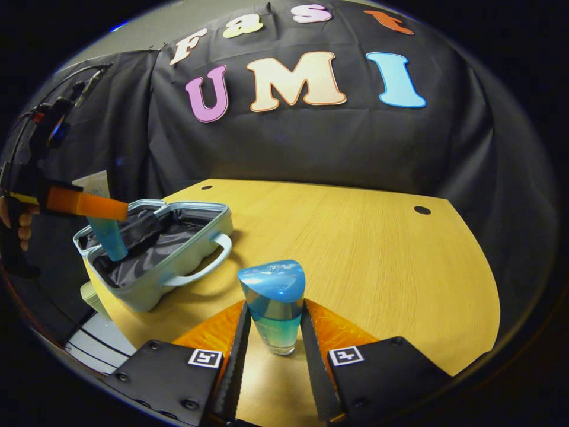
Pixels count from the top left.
In this image, is the surface at 214,130 over 200 centimetres away from the camera? Yes or no?

no

does the blue-capped bottle at 274,281 sit further than 7 centimetres away from the lens
Yes or no?

yes

Tell me how far into the scene the bare wooden table at 368,255 sits, measured from the camera.

36.0 centimetres

is the suitcase at 173,267 behind the surface at 301,278 depth-wise
Yes or no?

yes

How far does the surface at 172,229 lie from the point of view of this shot?

48.8 centimetres

Distance between the blue-capped bottle at 274,281 and the bare wooden table at 368,255 please

31.8 centimetres

